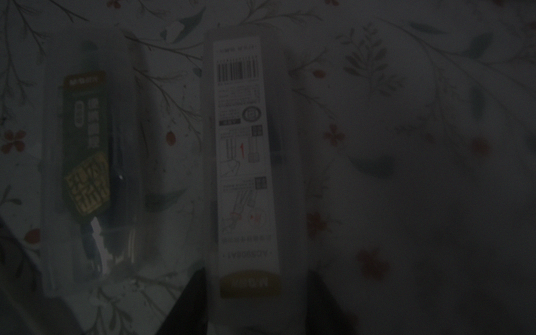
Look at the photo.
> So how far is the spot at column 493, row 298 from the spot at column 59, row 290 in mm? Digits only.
217
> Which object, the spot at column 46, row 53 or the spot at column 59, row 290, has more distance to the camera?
spot at column 46, row 53
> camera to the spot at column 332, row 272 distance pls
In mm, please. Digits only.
115
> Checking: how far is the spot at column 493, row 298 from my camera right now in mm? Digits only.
119
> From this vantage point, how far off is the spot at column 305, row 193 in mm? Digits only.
122
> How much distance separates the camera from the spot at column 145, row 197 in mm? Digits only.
116
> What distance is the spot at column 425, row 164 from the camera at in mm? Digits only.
130
